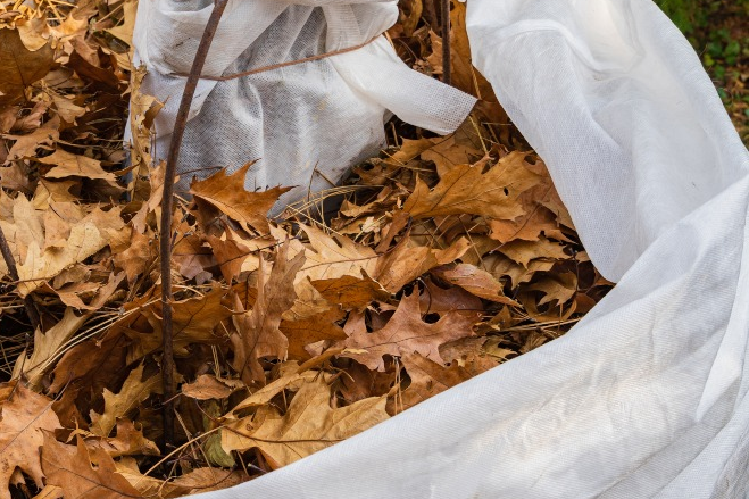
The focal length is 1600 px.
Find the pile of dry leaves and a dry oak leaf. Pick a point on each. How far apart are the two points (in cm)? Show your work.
Pile of dry leaves: pixel (91, 274), depth ≈ 136.9 cm
Dry oak leaf: pixel (301, 425), depth ≈ 123.1 cm
Offset across the image ≈ 20.5 cm
Depth offset = 136.9 − 123.1 = 13.8 cm
Distance = √(offset across the image² + depth offset²) = √(20.5² + 13.8²) = 24.7 cm
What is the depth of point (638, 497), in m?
1.098
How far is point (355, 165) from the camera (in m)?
1.547
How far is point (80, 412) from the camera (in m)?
1.311
